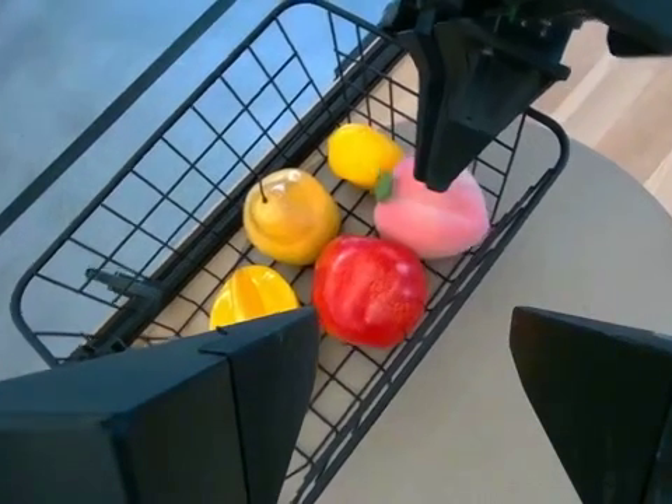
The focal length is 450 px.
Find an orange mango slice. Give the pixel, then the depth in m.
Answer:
(255, 297), 0.347 m

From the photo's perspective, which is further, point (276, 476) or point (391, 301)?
point (391, 301)

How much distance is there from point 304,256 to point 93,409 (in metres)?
0.312

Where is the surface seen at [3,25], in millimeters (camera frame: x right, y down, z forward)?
(-1350, -922, 1958)

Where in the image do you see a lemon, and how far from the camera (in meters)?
(359,151), 0.362 meters

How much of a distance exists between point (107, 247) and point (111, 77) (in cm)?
68.5

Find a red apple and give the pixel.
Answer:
(368,286)

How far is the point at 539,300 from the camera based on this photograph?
13.19 inches

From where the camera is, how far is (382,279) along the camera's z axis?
30.3cm

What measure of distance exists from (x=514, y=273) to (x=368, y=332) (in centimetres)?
13.0

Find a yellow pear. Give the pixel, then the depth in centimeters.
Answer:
(289,214), 33.6 centimeters

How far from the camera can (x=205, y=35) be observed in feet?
5.552

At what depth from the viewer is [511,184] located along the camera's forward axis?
1.218 ft

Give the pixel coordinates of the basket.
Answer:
[105,286]

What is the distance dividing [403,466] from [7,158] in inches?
74.55

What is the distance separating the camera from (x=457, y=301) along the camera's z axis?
0.230 meters

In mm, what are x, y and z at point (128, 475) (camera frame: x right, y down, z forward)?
(-19, 20, 42)

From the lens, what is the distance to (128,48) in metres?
1.757

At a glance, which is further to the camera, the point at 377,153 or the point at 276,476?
the point at 377,153

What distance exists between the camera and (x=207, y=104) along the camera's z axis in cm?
157.3

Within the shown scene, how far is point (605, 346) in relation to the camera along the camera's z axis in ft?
0.242

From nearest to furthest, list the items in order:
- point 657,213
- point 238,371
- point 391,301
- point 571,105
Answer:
1. point 238,371
2. point 391,301
3. point 657,213
4. point 571,105

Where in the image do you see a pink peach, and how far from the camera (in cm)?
(433, 212), 30.8 cm
